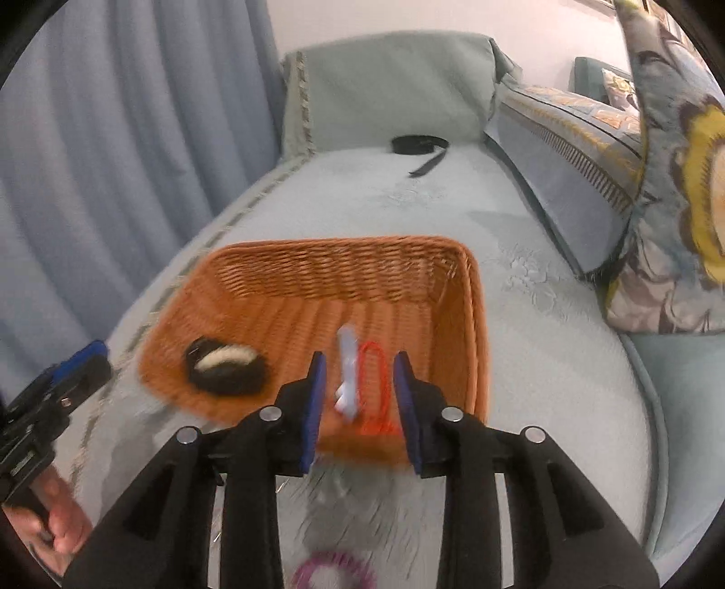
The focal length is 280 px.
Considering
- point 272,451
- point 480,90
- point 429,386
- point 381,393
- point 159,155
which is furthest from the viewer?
point 480,90

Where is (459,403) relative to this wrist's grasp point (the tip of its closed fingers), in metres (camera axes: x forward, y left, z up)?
(0.021, -0.057, -0.028)

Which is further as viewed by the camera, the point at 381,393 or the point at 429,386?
the point at 381,393

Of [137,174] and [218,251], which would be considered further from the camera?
[137,174]

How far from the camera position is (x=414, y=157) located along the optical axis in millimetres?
695

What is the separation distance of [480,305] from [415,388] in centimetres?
11.4

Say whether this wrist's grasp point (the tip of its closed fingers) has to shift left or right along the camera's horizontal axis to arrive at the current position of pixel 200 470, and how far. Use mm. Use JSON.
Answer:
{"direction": "left", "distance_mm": 43}

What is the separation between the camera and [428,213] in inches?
17.09

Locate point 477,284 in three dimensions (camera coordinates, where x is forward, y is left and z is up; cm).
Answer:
(19.9, -8.7, 0.8)

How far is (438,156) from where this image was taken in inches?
26.80

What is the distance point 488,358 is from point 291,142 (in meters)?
1.04

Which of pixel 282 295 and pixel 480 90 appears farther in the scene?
pixel 480 90

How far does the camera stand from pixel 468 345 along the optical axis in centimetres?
16.7

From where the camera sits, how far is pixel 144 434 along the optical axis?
20.3 cm

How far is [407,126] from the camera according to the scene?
2.672 feet

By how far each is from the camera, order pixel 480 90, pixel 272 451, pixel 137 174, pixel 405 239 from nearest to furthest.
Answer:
pixel 272 451
pixel 405 239
pixel 137 174
pixel 480 90

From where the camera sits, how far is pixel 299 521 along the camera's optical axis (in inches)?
5.81

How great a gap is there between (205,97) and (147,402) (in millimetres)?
766

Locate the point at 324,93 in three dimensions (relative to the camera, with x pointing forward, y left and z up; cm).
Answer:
(81.0, 13.5, 72.5)

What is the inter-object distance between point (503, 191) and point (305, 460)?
593 mm

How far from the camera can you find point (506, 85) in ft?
2.10

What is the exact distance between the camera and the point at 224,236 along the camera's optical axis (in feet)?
1.65

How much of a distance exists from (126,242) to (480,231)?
737 millimetres

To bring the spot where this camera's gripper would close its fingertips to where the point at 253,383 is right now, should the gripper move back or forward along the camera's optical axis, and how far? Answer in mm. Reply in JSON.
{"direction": "forward", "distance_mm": 65}

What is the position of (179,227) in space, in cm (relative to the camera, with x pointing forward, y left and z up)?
(61.7, 48.9, 18.0)

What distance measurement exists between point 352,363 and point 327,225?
0.29 m

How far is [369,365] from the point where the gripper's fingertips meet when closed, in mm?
95
